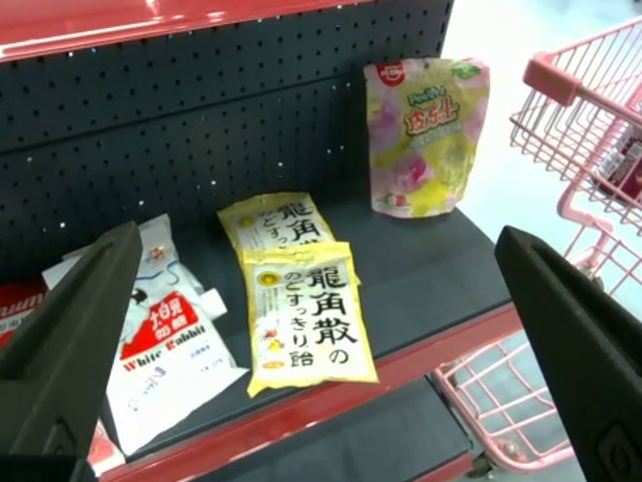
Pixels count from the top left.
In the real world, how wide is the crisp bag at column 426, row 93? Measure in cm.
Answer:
15.6 centimeters.
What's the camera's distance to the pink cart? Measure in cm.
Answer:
93.7 centimeters.
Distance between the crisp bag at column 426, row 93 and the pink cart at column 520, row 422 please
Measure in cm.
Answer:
71.1 centimeters.
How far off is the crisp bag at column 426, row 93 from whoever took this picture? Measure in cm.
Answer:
58.1 centimeters.
